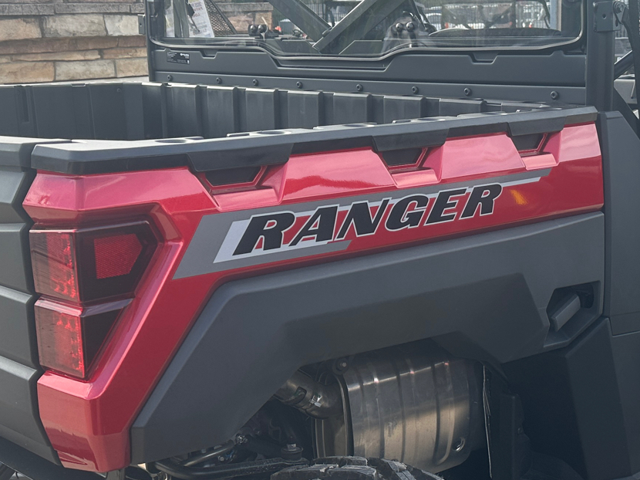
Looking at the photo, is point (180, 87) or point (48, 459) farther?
point (180, 87)

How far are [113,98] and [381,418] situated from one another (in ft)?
6.00

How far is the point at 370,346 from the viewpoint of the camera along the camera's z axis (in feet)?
6.61

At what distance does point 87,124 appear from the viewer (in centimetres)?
365

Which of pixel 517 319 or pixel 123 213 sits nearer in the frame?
pixel 123 213

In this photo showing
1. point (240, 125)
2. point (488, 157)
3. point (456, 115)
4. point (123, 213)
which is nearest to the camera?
point (123, 213)

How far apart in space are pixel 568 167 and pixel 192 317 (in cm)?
96

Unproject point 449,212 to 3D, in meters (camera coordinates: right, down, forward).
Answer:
(0.26, -0.05, 2.05)

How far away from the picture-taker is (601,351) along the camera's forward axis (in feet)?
7.81

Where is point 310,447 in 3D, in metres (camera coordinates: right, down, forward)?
(-0.02, 0.47, 2.38)

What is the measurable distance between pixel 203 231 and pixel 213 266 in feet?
0.20

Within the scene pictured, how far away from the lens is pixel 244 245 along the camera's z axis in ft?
5.81

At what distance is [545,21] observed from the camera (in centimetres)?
246

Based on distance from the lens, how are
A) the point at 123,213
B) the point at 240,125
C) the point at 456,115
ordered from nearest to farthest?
the point at 123,213
the point at 456,115
the point at 240,125

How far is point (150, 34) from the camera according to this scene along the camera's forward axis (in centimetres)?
370

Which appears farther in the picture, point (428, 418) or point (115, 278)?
point (428, 418)

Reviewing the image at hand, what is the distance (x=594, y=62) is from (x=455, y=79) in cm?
41

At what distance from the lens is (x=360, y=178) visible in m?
1.92

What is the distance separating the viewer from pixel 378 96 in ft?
9.05

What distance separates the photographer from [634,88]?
2492mm

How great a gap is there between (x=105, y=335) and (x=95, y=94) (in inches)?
82.5

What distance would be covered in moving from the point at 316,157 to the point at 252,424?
0.73 meters

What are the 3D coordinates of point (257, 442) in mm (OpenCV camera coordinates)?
(-141, 460, 2405)
